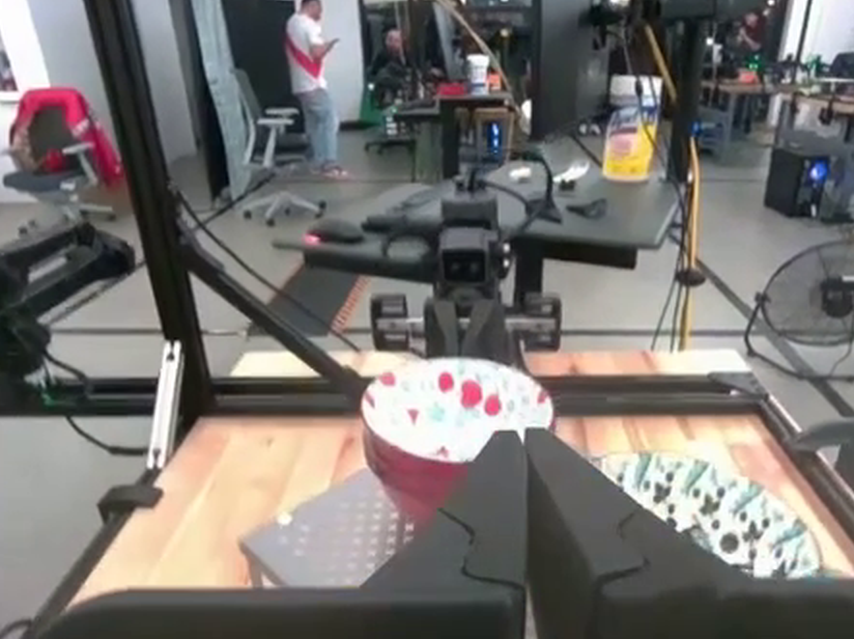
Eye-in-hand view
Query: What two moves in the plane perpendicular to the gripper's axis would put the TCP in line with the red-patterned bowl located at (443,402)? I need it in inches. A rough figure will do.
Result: left 1 / down 5
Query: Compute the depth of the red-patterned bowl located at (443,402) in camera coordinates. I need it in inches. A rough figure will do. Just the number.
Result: 17
